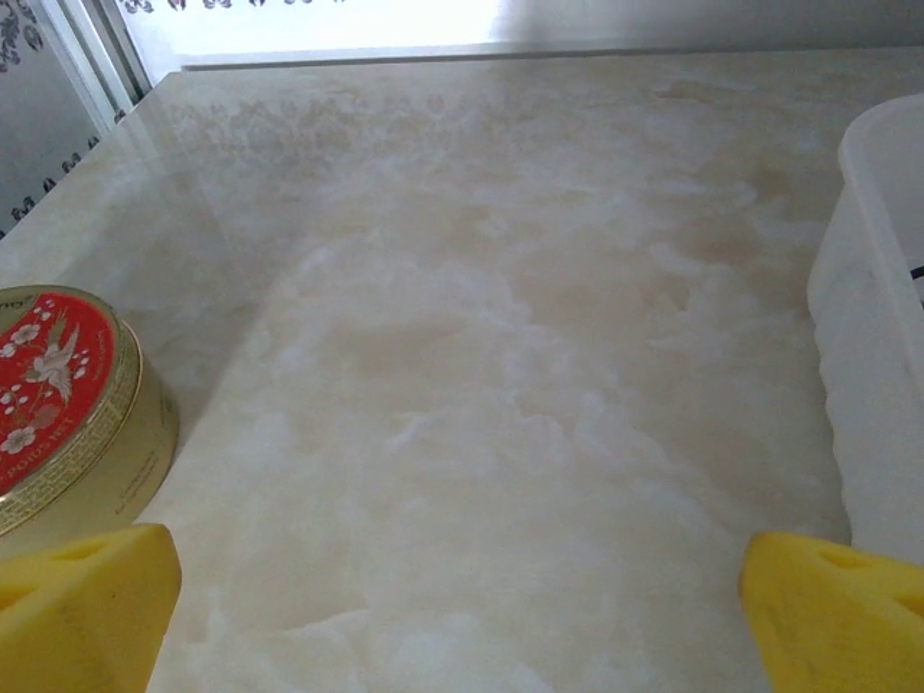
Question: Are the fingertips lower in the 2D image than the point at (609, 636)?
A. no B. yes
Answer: A

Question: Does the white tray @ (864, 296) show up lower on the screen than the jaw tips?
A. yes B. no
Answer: B

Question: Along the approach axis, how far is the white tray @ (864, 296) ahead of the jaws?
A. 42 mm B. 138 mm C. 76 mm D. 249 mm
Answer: C

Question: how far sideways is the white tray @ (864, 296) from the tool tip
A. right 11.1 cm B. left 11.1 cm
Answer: A

